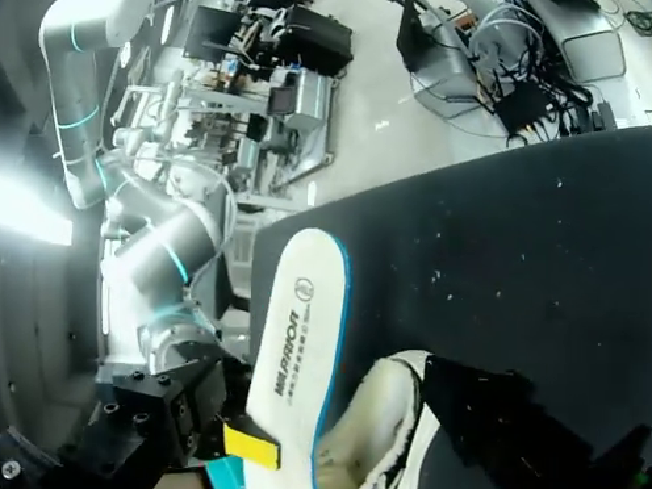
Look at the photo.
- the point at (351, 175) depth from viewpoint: 1613 mm
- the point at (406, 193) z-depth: 291 mm
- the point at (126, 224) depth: 383 mm
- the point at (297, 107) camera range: 1720 mm
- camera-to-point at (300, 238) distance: 151 mm
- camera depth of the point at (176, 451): 58 mm
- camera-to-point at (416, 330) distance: 258 mm
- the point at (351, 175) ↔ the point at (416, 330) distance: 1444 mm
